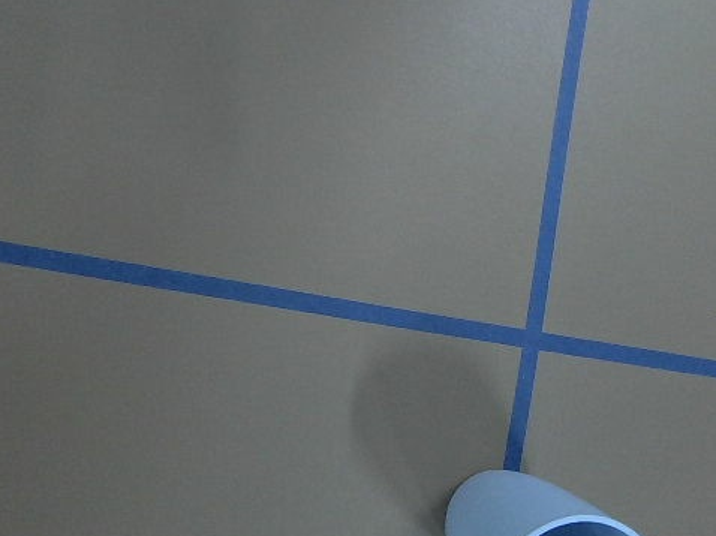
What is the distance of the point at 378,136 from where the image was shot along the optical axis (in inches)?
14.59

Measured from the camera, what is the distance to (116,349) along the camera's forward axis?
0.353 m

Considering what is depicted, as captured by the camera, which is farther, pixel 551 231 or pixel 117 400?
pixel 551 231

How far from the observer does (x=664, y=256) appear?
0.397 m

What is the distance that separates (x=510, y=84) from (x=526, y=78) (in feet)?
0.034

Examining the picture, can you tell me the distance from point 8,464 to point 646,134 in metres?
0.379

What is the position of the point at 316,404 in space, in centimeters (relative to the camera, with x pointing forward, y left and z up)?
(36.8, 2.1, -7.1)

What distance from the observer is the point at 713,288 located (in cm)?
40.2

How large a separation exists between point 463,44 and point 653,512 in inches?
11.36

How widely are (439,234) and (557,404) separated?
11.8 cm

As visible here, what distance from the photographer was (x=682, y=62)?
15.63 inches

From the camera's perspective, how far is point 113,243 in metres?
0.352

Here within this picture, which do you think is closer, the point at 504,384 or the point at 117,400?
the point at 117,400

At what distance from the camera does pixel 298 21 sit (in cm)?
36.3

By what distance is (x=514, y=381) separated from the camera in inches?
15.14

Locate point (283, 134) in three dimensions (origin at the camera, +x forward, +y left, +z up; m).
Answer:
(0.363, 0.039, 0.070)

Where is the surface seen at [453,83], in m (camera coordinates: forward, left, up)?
(0.376, -0.052, 0.102)

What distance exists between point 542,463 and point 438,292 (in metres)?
0.113

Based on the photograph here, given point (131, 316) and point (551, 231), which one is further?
point (551, 231)

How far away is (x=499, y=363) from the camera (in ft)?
1.257

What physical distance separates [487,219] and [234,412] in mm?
168
